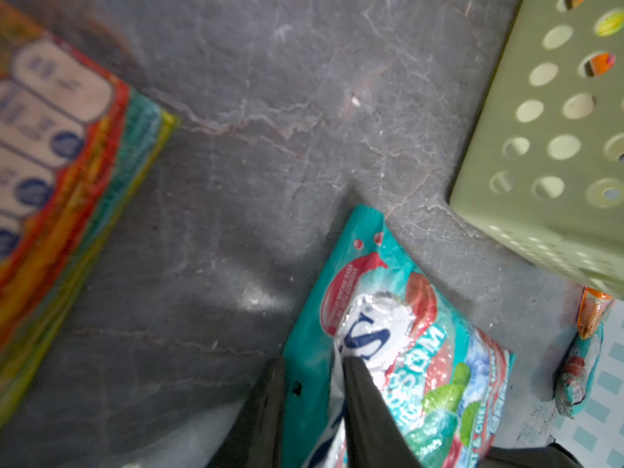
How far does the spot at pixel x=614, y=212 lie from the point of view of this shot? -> The depth is 8.2 centimetres.
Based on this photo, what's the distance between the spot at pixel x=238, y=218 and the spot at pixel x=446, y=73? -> Somewhere around 10.5 centimetres.
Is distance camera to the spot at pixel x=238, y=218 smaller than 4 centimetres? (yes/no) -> no
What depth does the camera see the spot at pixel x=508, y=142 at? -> It's roughly 11.3 centimetres from the lens.
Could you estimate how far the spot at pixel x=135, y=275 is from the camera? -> Looks like 6.8 centimetres.
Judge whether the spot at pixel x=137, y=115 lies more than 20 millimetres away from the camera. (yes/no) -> yes
